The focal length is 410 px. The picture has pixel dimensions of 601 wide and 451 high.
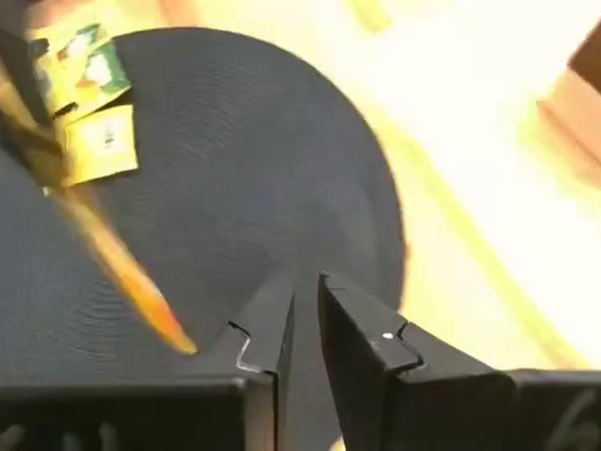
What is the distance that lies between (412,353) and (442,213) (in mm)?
222

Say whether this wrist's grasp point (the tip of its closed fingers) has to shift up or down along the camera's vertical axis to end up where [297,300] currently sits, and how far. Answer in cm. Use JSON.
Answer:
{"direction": "down", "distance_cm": 2.8}

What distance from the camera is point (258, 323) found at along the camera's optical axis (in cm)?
7.4

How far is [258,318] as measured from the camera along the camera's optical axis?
76 mm

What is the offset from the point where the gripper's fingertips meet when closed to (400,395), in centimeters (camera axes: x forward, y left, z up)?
(-4.9, -1.2, -0.7)

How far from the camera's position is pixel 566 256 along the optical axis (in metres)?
0.259

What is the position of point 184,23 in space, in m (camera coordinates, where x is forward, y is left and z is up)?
(0.350, 0.102, 0.178)

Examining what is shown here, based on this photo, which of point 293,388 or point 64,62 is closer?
point 293,388

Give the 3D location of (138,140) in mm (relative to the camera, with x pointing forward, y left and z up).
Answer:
(306, 125, 65)

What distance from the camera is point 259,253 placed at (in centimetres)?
26.7

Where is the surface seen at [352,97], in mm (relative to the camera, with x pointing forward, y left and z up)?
(311, -39, 97)

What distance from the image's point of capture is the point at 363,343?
73 mm

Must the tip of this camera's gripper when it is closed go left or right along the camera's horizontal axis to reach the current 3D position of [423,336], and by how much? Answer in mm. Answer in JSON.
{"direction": "right", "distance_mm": 18}

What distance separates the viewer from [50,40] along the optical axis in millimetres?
350

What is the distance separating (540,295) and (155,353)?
23.5cm

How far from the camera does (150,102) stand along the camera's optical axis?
0.319 meters

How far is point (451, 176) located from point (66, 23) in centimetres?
36.2

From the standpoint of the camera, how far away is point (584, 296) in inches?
9.84

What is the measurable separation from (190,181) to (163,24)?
0.164m

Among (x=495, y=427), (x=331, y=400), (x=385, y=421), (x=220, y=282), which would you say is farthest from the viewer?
(x=220, y=282)

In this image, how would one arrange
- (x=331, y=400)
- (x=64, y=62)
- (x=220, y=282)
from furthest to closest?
(x=64, y=62) > (x=220, y=282) > (x=331, y=400)

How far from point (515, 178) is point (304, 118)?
0.149 metres

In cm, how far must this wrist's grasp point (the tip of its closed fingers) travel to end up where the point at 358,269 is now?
15.4

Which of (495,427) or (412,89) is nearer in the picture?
(495,427)

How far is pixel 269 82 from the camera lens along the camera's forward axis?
1.047 ft

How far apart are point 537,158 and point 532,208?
0.124 feet

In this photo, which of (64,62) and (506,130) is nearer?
(506,130)
